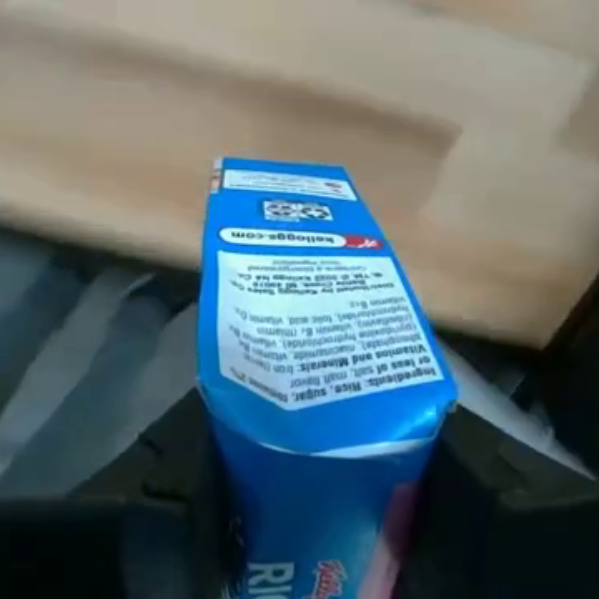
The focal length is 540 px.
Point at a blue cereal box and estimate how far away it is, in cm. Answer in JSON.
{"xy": [316, 318], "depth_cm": 9.1}
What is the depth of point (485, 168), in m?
0.224
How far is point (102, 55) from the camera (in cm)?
21.6
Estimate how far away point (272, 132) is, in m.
0.226
